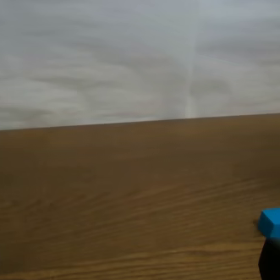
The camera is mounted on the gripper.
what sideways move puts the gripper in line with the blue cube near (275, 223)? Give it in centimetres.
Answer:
right by 16.7 centimetres
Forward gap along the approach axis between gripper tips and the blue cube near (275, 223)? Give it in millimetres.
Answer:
193 millimetres
